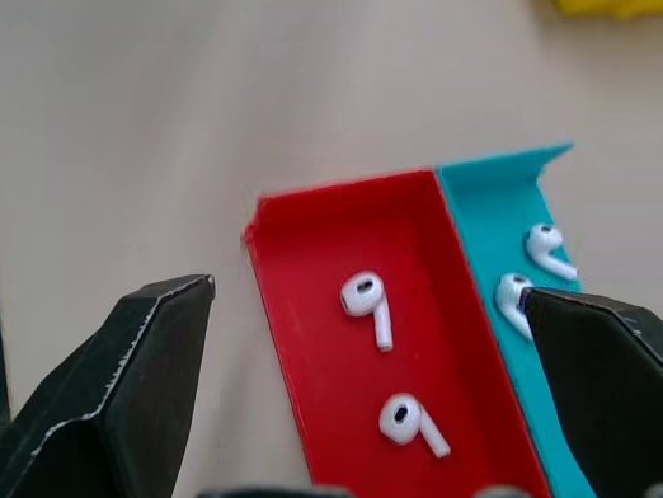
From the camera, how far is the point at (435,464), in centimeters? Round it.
19
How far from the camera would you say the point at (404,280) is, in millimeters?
207
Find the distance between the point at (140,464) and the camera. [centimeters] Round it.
6
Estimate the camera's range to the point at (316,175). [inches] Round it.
9
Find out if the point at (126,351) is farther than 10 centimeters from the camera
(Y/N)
N
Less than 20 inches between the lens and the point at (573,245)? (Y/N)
Y
